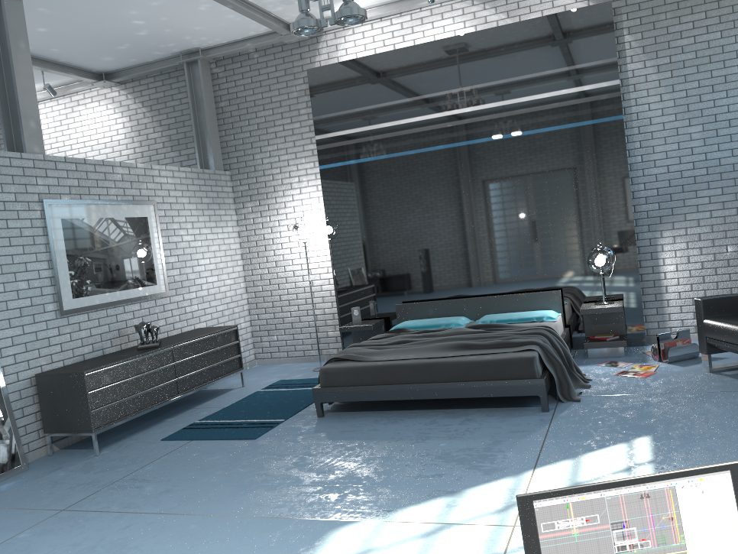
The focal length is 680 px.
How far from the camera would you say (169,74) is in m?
8.80

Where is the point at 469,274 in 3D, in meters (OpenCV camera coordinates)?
(1.12, -0.03, 7.50)

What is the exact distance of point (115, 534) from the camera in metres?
3.74

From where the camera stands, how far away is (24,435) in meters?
5.44

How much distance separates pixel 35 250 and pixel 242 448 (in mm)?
2458

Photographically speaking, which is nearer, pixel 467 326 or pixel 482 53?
pixel 467 326

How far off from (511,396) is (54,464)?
3.56m

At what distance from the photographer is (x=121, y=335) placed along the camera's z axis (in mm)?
6555

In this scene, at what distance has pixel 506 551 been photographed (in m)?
2.98

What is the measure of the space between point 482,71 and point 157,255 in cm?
396

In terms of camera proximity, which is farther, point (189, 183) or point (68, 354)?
point (189, 183)

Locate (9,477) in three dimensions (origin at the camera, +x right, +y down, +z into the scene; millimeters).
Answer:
(-2678, 1497, 5087)

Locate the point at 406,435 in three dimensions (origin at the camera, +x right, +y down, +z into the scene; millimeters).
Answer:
(274, 1143, 4896)

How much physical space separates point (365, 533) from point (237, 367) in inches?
169

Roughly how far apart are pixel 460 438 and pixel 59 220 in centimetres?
392

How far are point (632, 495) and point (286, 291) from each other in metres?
7.56

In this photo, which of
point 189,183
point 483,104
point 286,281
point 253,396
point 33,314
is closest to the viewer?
point 33,314

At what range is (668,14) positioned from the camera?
6.68 metres

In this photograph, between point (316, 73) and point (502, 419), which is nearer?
point (502, 419)

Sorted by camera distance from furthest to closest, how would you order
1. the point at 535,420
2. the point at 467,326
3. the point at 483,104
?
1. the point at 483,104
2. the point at 467,326
3. the point at 535,420

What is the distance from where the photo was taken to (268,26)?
24.4ft

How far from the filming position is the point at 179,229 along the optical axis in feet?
24.7

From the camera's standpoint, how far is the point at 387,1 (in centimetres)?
743
